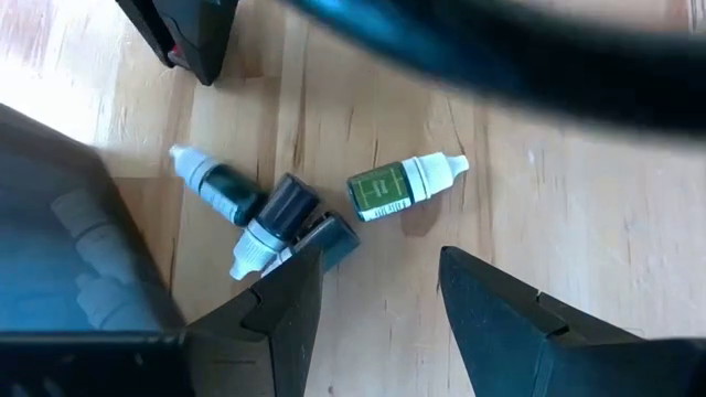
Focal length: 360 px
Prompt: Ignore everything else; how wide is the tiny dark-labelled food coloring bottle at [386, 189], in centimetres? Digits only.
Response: 1.7

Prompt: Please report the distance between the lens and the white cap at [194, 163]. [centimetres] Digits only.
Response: 15.9

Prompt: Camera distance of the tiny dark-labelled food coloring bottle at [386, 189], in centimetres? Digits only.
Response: 13.7

